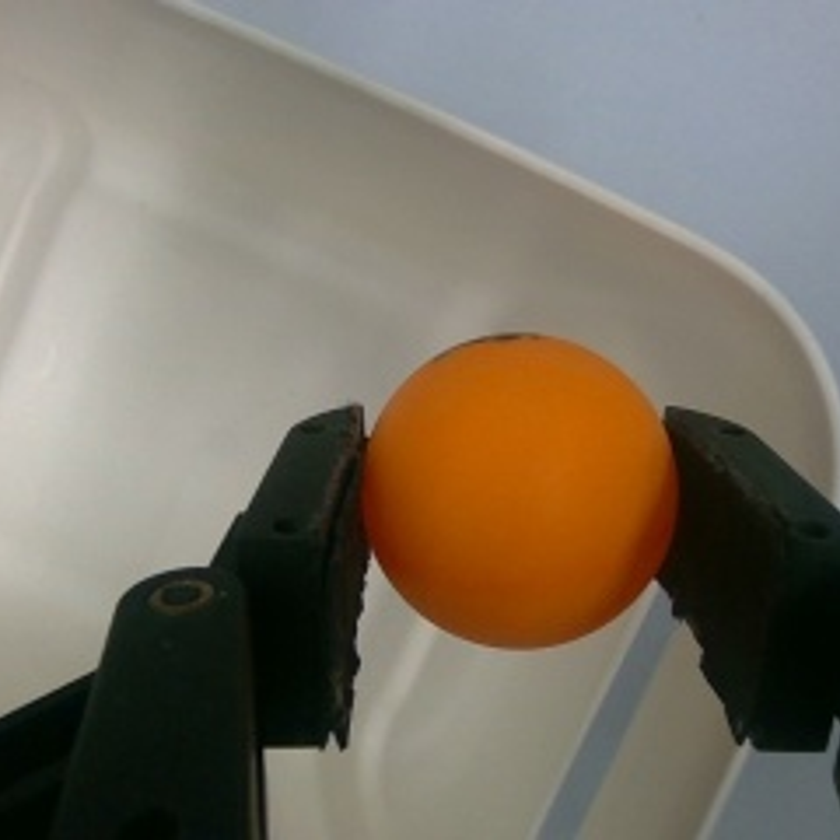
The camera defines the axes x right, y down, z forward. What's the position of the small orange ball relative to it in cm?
(0.8, 0.6, 7.7)
